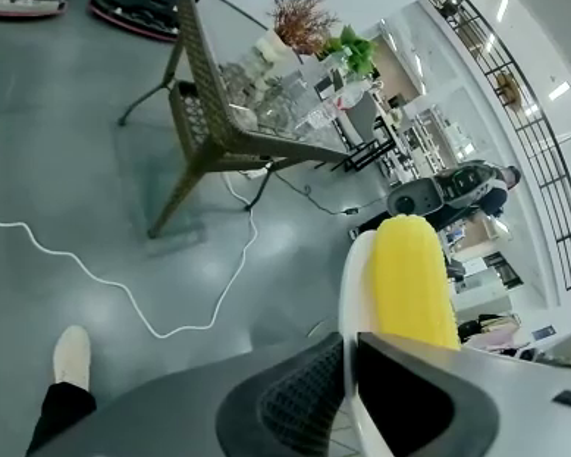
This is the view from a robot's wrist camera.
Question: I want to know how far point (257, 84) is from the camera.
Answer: 56.3 cm

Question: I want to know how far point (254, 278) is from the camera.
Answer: 111.5 cm

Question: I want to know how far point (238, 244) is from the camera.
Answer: 113.7 cm

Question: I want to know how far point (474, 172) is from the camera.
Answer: 111.2 cm

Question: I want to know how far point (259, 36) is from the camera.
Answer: 69.8 cm

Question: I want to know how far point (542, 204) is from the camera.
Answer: 259.3 cm

